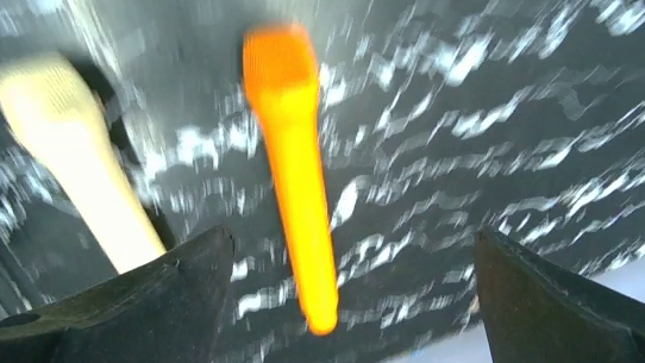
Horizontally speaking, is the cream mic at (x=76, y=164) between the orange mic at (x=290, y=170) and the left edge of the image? yes
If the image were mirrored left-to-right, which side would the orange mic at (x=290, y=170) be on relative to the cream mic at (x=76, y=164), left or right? left
